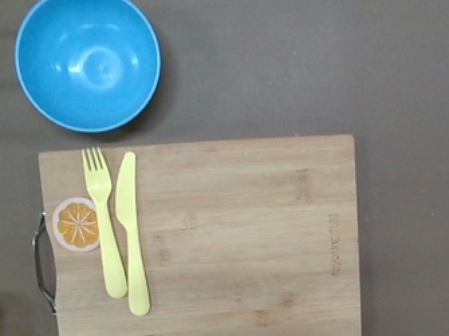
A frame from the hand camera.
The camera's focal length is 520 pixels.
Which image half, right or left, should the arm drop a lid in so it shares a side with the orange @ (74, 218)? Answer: Left.
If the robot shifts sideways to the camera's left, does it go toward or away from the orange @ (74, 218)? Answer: Toward.
